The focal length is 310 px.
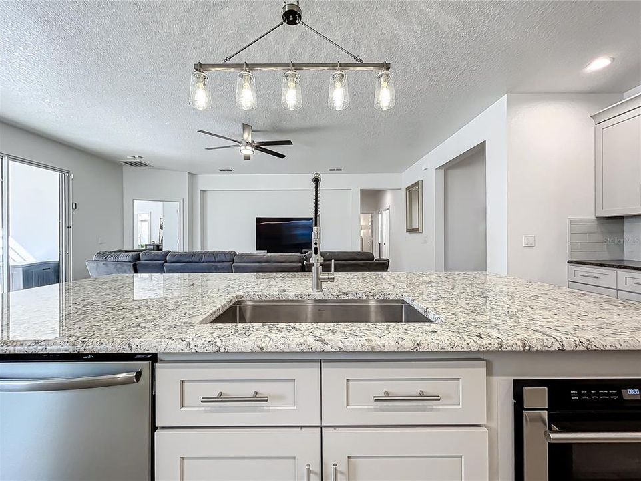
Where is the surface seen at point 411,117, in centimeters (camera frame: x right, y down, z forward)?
(107, -145, 365)

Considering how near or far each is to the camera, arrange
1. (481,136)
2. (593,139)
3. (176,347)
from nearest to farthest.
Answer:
(176,347), (593,139), (481,136)

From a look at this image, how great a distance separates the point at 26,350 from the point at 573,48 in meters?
3.39

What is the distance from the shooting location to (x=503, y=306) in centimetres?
101

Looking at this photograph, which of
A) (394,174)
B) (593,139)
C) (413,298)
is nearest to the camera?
(413,298)

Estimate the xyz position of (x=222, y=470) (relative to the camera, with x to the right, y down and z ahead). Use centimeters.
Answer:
(-23, 53, 72)

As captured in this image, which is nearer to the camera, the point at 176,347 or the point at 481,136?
the point at 176,347

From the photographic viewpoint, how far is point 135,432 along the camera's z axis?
0.72 meters

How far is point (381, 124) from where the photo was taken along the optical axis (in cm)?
393

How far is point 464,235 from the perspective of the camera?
16.8 feet

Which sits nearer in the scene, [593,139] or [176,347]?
[176,347]

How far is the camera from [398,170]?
679cm

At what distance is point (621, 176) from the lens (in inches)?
106

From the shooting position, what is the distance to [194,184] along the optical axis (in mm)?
7142

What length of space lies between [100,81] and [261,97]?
1.42m

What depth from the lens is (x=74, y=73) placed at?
2635 mm

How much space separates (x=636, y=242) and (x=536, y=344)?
10.9 ft

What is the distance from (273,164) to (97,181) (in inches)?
130

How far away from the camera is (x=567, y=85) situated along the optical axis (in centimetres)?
283

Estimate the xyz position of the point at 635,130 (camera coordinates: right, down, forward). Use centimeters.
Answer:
(258, -90, 254)

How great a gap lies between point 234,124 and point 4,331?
12.0 ft

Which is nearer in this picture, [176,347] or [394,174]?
[176,347]

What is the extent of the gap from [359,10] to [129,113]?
2.98 meters
